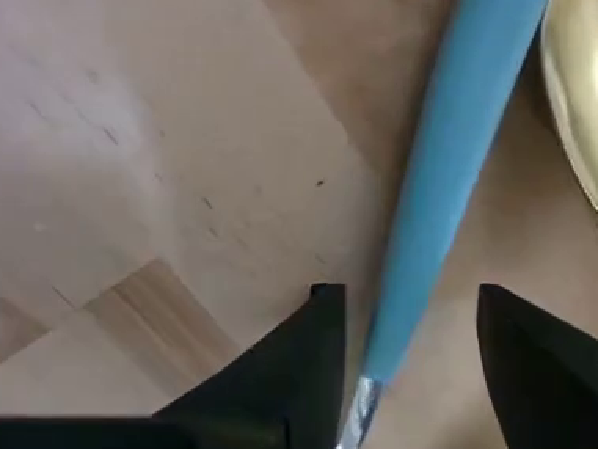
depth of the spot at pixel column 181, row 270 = 10.7 centimeters
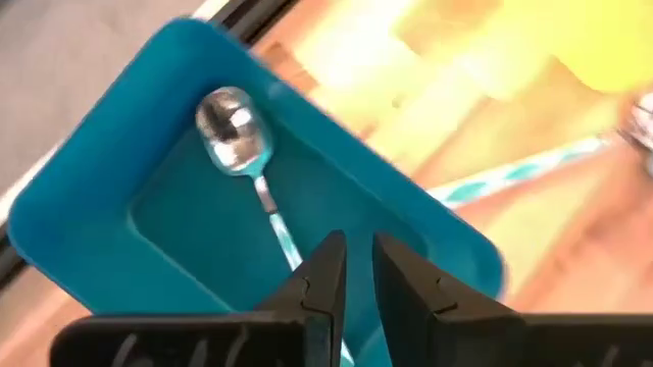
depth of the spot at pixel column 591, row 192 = 20.3 centimeters
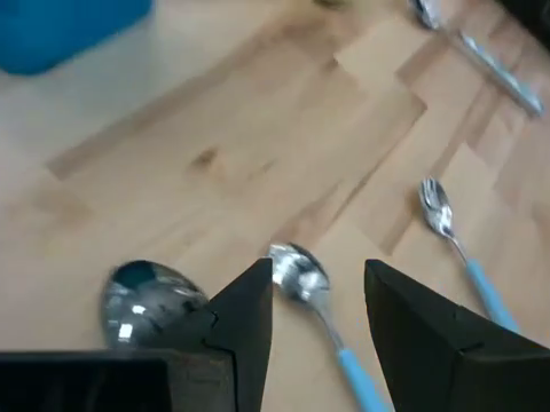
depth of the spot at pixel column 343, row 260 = 22.9 centimeters
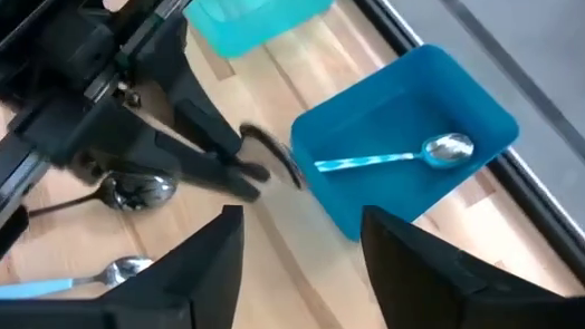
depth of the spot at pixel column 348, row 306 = 32.2 centimeters
